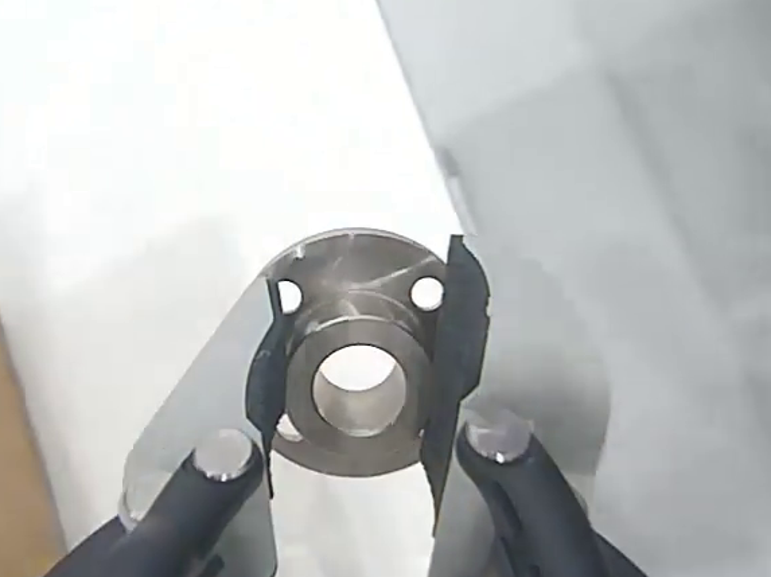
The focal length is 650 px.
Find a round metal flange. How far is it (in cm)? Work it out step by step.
Location: (346, 288)
Edge pixels: (355, 230), (355, 475)
Apparent size = 475 - 230 = 245 px
Actual size: about 5.1 cm
Distance from the camera = focal length * actual size / apparent size = 650 * 5.1 / 245 = 13.5 cm
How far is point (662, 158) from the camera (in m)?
0.797
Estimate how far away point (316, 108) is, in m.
0.288
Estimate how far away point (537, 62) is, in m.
0.862
